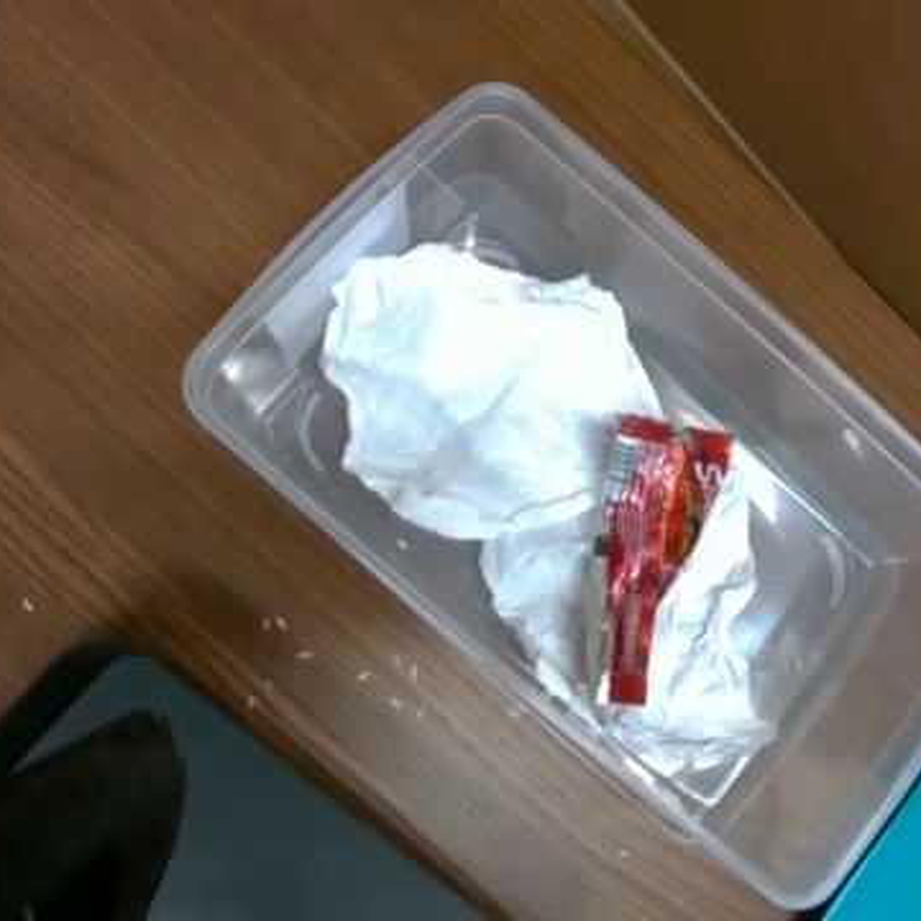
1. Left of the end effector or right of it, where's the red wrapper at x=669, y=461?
right
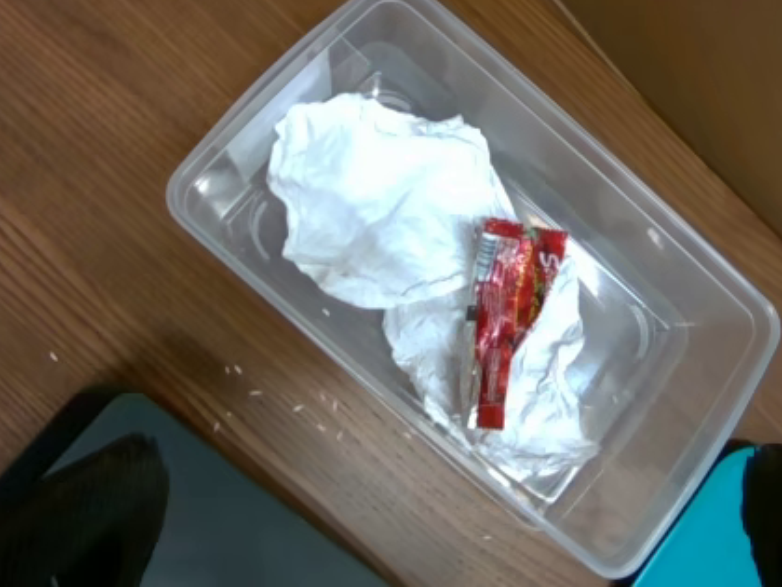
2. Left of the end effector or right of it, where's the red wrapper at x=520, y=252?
right
